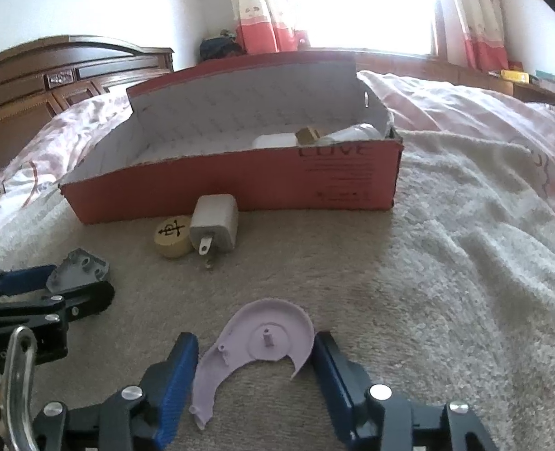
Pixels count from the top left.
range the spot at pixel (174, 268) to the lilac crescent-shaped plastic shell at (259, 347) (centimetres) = 7.9
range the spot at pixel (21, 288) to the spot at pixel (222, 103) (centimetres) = 28.1
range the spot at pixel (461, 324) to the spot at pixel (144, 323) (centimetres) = 16.9
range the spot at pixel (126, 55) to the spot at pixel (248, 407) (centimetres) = 188.1
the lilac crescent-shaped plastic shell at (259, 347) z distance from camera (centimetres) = 11.5
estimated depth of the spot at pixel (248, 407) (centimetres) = 9.6
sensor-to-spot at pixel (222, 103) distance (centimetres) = 30.3
